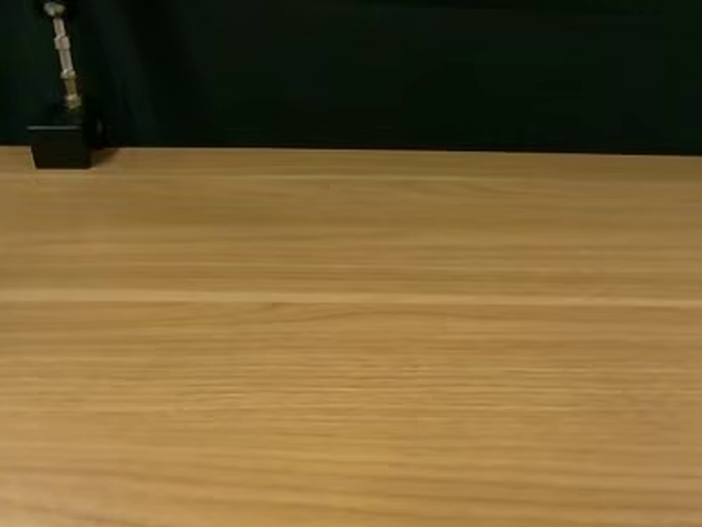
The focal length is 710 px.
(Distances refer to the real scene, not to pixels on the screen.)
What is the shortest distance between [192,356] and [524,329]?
183 millimetres

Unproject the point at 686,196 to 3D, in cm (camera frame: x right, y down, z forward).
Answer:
(25.6, -5.0, 55.8)

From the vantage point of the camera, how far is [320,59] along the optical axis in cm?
69.9

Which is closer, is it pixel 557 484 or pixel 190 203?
pixel 557 484

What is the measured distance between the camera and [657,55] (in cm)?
69.1

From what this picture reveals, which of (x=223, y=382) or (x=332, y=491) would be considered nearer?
(x=332, y=491)

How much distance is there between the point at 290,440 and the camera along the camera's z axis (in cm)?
31.7

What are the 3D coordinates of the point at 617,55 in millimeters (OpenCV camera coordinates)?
(248, -192, 691)

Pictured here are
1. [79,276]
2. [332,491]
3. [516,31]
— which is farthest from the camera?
[516,31]

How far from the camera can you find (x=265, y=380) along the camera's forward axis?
0.353m

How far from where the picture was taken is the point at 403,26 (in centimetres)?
68.3

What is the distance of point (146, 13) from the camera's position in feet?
2.235

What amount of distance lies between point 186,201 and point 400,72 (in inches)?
10.99

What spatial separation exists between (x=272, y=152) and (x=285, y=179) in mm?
58

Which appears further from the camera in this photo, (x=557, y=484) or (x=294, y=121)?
(x=294, y=121)

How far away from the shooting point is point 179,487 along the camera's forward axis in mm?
289

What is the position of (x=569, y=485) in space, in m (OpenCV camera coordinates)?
(0.093, 0.095, 0.299)

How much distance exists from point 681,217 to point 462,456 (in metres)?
0.309

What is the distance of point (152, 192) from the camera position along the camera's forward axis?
0.538m

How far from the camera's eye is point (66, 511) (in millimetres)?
276

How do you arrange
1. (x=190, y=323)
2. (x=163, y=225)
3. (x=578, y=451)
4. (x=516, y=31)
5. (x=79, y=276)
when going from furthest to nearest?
1. (x=516, y=31)
2. (x=163, y=225)
3. (x=79, y=276)
4. (x=190, y=323)
5. (x=578, y=451)

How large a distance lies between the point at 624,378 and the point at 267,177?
31.6cm

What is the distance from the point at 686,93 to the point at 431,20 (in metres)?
0.256
